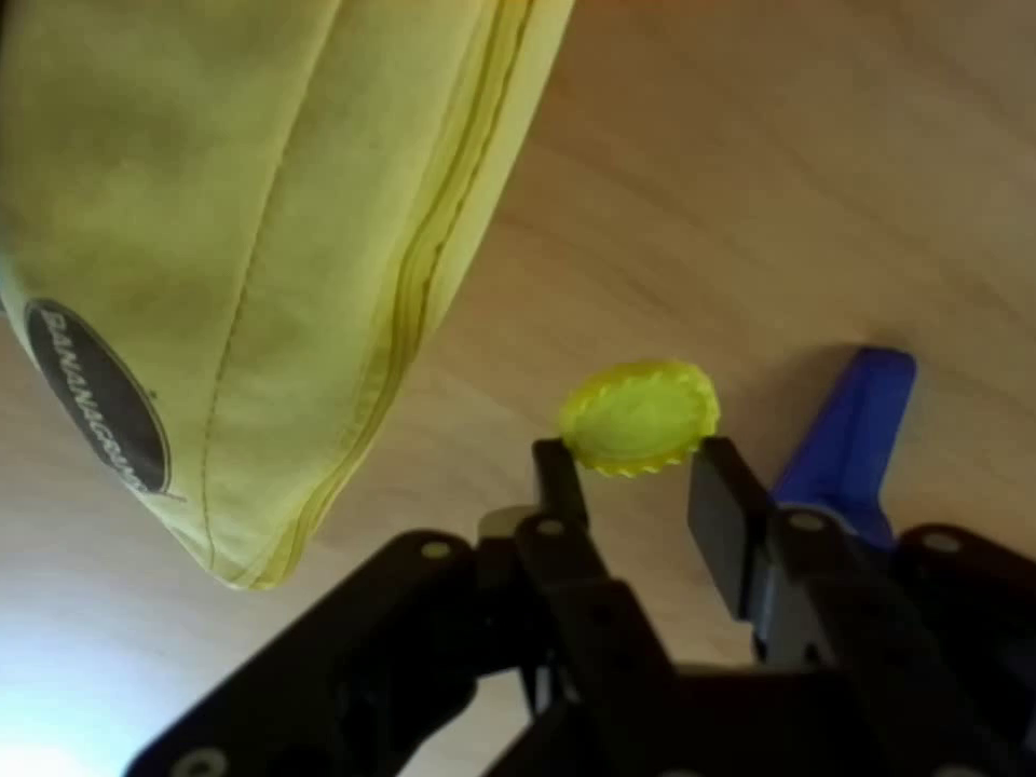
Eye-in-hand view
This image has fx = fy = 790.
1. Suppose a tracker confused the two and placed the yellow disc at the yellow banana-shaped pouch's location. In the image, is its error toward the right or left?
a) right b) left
b)
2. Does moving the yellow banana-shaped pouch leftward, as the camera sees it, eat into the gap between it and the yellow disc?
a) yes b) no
b)
